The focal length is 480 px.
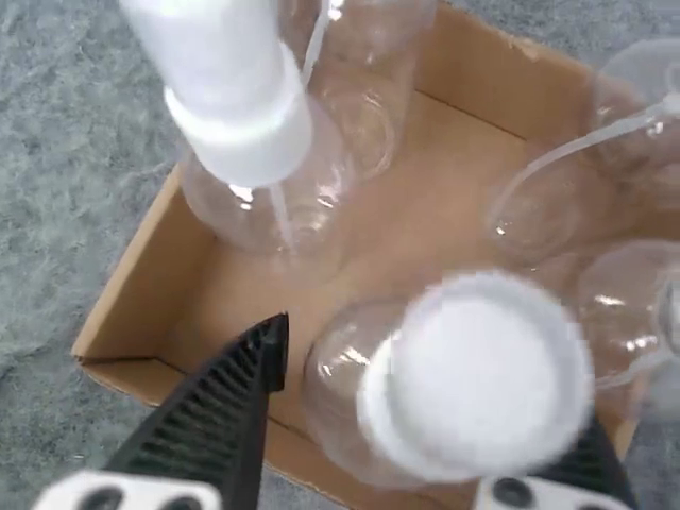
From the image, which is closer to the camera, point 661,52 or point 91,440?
point 661,52

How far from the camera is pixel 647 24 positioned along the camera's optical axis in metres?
0.224

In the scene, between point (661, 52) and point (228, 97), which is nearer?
point (228, 97)

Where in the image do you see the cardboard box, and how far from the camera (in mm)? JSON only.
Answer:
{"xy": [139, 319], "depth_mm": 157}

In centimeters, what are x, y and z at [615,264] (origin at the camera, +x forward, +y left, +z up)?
(9.8, -5.4, -0.2)

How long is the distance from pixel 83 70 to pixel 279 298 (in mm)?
136

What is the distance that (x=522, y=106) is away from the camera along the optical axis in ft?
0.613

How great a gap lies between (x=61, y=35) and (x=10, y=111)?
42mm

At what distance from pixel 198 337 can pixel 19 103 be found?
13.3 centimetres

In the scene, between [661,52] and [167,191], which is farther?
[167,191]

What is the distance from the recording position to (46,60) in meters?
0.214

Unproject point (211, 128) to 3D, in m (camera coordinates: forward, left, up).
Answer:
(0.077, 0.022, 0.021)

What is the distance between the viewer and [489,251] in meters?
0.194

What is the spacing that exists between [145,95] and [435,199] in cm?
13.4

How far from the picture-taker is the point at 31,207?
0.650 feet

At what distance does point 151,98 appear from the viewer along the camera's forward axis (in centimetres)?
21.1

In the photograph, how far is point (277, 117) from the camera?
3.07 inches

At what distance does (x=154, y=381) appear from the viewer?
0.153 m
